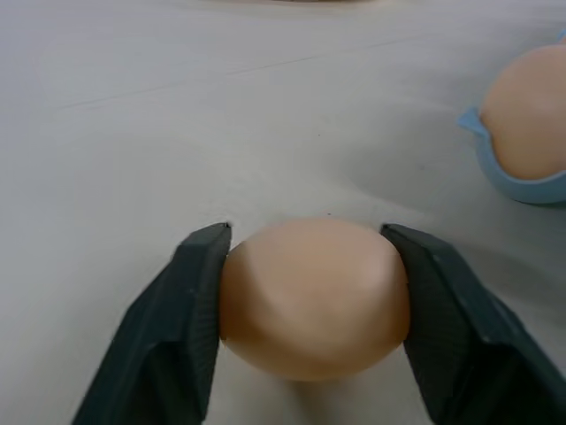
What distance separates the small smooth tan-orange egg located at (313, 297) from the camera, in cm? 7.3 centimeters
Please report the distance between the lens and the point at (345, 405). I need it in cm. 8.3 centimeters
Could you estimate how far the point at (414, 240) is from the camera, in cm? 8.2 centimeters
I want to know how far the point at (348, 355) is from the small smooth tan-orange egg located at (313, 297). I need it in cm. 1.4 centimeters
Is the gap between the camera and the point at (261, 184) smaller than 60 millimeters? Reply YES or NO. NO
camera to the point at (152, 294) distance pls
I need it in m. 0.067 meters
